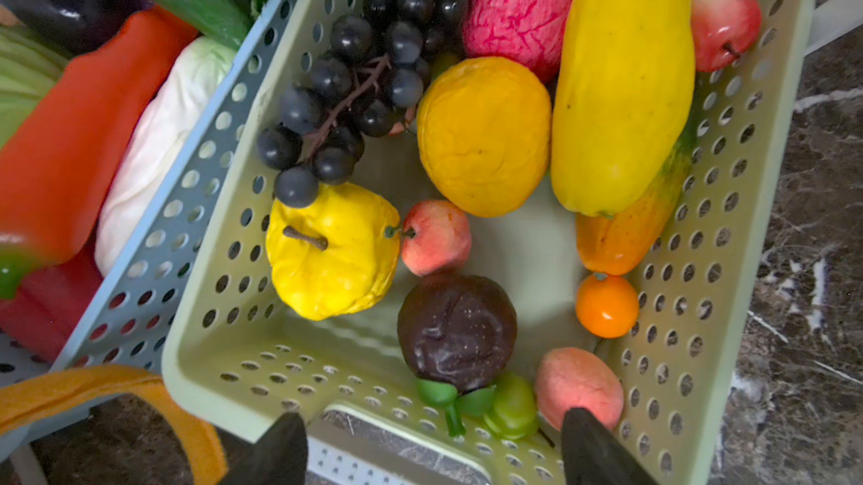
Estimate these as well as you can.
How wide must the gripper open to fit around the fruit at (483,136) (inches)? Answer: about 2.4 inches
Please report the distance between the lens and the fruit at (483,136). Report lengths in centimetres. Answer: about 16.0 centimetres
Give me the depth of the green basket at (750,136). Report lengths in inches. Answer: about 6.4 inches
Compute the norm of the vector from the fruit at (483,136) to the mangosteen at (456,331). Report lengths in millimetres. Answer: about 83 millimetres
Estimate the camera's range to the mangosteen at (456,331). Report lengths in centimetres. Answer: about 16.6 centimetres
